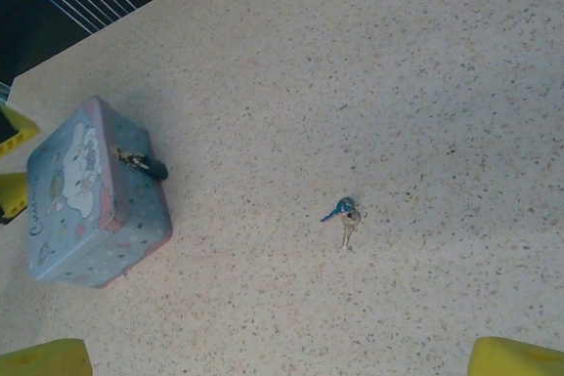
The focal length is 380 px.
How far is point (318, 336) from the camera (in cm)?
28.5
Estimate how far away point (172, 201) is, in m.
0.41
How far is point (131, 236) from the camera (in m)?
0.37
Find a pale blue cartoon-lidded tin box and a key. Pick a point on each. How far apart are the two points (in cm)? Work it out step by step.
Pale blue cartoon-lidded tin box: pixel (100, 218), depth ≈ 34.3 cm
Key: pixel (350, 220), depth ≈ 30.0 cm
Offset in the image plane ≈ 21.6 cm
Depth offset = 34.3 - 30.0 = 4.3 cm
Total distance = sqrt(offset in the image plane^2 + depth offset^2) = sqrt(21.6^2 + 4.3^2) = 22.0 cm
